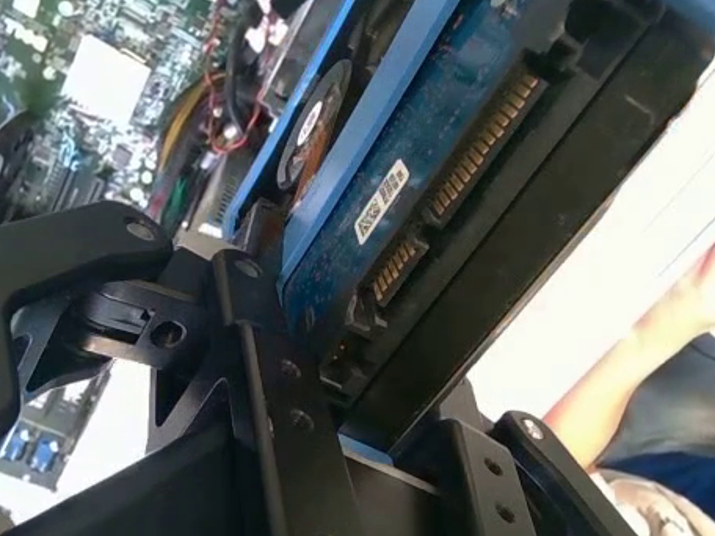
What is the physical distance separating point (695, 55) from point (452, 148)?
3.2cm

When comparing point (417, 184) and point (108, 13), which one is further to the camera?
point (108, 13)

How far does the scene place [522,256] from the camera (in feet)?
0.308

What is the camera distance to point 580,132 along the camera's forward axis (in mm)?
87

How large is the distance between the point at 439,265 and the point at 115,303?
0.168 feet

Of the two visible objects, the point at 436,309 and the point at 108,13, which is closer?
the point at 436,309

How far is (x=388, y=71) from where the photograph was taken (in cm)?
11.7

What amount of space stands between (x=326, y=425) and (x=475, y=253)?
0.034m

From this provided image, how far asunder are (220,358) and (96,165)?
37.2 cm

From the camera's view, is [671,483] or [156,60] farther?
[671,483]

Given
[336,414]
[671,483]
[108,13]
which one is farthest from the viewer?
[671,483]

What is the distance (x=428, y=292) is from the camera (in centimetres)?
9.8

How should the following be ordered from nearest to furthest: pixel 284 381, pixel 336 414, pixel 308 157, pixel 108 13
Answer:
pixel 284 381 < pixel 336 414 < pixel 308 157 < pixel 108 13

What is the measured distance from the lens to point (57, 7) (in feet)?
1.216

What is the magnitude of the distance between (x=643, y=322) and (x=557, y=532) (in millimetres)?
569

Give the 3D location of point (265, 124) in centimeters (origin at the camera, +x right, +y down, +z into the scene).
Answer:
(-5.0, -7.7, 33.2)

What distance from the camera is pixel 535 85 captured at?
88 mm

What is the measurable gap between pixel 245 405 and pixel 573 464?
0.214ft

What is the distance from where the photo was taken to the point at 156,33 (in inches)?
15.07

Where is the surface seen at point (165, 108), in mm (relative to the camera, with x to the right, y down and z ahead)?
(-128, -106, 404)

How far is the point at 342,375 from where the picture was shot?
10.4 cm

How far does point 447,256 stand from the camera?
0.096m

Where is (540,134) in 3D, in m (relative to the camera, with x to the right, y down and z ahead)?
(0.025, -0.018, 0.088)
